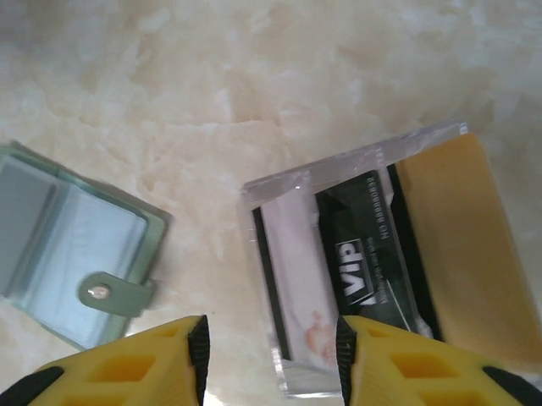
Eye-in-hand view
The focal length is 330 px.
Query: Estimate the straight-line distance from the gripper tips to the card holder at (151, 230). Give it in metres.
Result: Straight-line range from the fingertips to the card holder at (151, 230): 0.150m.
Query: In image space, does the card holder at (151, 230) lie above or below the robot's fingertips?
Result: In the image, the card holder at (151, 230) is above the robot's fingertips.
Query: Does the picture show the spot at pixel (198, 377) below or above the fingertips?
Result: In the picture, the spot at pixel (198, 377) is below the fingertips.
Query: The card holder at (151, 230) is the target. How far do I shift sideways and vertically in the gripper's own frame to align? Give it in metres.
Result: In the gripper's own frame, pointing the fingers straight at the card holder at (151, 230) calls for a shift of 0.079m to the left and 0.037m down.
